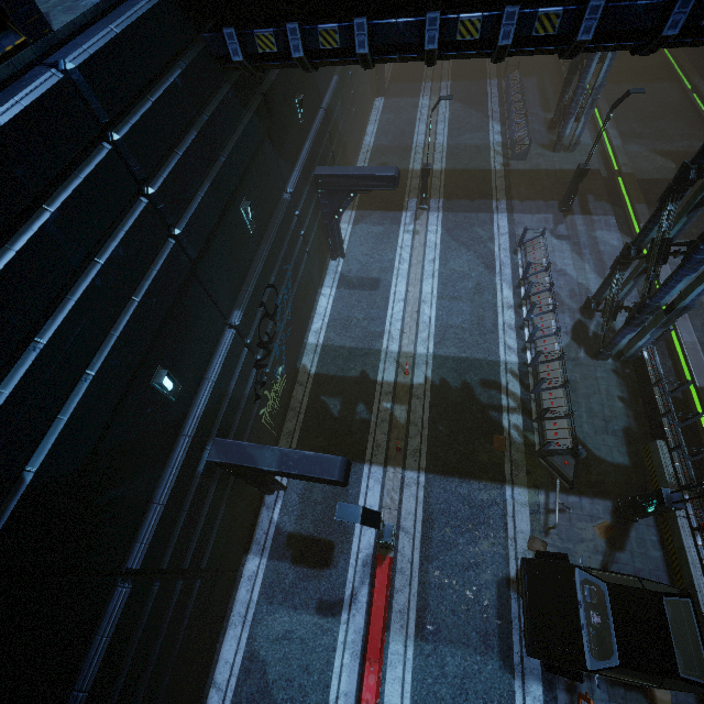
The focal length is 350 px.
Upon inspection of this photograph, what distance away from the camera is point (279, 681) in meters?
10.3

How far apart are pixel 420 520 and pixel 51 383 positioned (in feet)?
36.5

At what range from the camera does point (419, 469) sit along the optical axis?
13.0 meters

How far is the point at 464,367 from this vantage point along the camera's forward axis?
14.9 metres

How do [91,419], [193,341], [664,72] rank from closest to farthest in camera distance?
[91,419], [193,341], [664,72]

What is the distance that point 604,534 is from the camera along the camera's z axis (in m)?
11.3

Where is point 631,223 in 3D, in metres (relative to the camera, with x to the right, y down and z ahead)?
(15.42, -7.06, 19.39)

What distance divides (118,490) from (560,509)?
12823mm

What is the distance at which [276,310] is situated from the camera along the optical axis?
1249 cm

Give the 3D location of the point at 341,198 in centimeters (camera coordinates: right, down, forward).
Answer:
(-47, -685, 1572)

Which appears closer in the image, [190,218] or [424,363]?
[190,218]

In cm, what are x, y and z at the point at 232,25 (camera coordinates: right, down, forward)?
(-239, -652, 704)

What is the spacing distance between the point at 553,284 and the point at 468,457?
8.45 meters

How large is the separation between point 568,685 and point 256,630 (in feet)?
29.5

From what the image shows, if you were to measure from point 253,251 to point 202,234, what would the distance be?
292cm

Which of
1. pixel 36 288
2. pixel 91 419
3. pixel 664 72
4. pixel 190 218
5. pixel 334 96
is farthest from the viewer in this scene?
pixel 664 72

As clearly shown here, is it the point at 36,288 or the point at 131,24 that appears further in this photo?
the point at 131,24

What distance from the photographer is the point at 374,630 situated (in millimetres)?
9945

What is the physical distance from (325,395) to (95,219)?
10711 millimetres

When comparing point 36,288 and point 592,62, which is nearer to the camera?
point 36,288

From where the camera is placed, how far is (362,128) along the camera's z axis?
2500 centimetres

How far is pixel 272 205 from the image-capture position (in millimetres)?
11820

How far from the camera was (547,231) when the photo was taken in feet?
60.8
